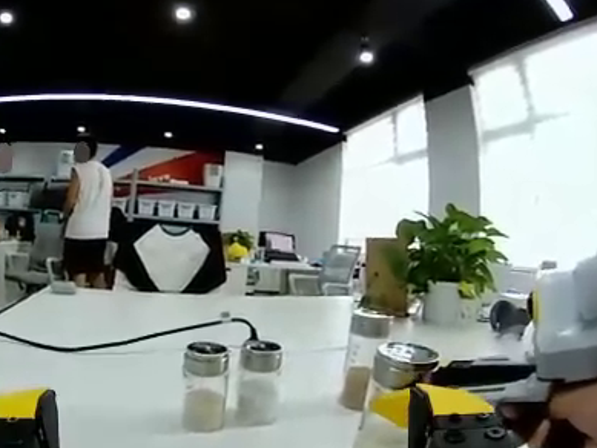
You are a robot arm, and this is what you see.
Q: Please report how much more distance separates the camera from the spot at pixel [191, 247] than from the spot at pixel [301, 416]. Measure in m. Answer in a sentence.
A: The spot at pixel [191, 247] is 0.96m farther back.
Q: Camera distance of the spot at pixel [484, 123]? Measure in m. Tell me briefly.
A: Around 2.37m.
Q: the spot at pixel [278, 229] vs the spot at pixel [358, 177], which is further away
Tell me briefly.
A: The spot at pixel [278, 229], by depth.
